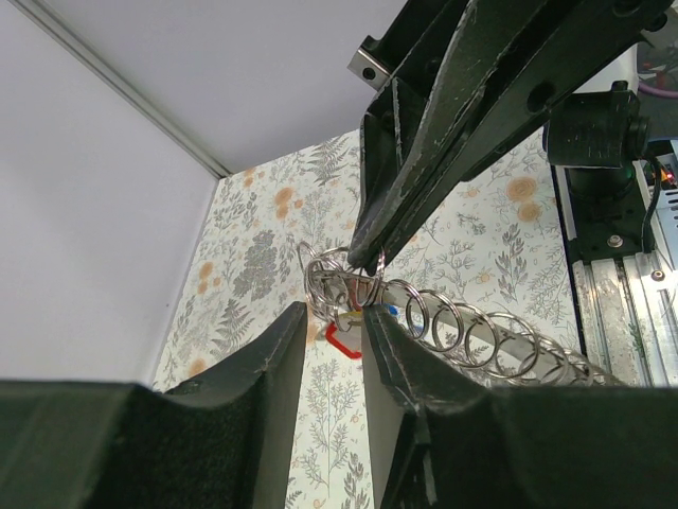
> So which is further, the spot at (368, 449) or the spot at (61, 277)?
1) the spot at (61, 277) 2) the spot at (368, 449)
1
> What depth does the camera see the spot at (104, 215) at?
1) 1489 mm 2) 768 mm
2
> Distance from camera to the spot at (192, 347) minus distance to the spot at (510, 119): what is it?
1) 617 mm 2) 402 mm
1
